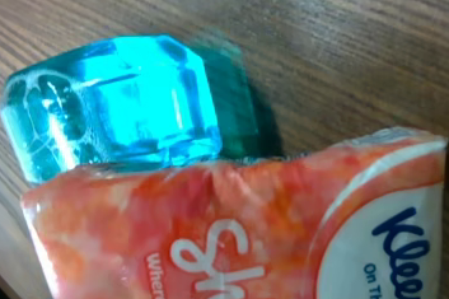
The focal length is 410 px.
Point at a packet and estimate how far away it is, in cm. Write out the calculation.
Pixel: (243, 275)
Endpoints: (44, 270), (439, 261)
Size in the image = √((439 - 44)² + (270 - 261)²) = 395 px
True size ≈ 6.9 cm
Depth = focal length · true size / size in the image = 410 · 6.9 / 395 = 7.2 cm
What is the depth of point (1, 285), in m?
0.32
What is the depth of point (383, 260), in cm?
6.8
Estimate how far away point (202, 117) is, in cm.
10.7
